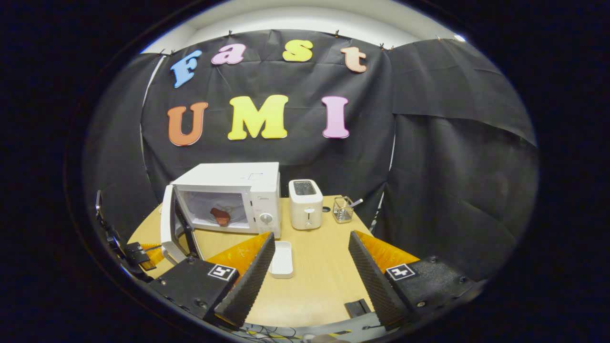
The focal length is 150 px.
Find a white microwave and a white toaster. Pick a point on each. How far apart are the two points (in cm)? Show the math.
White microwave: at (208, 200), depth: about 57.8 cm
White toaster: at (303, 191), depth: about 63.4 cm
Difference in the image plane: about 43.9 cm
Depth difference = 63.4 - 57.8 = 5.6 cm
Straight-line distance = sqrt(difference in the image plane^2 + depth difference^2) = sqrt(43.9^2 + 5.6^2) = 44.3 cm
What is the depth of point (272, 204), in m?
0.463
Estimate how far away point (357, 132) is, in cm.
90.9
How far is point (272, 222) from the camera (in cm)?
48.7
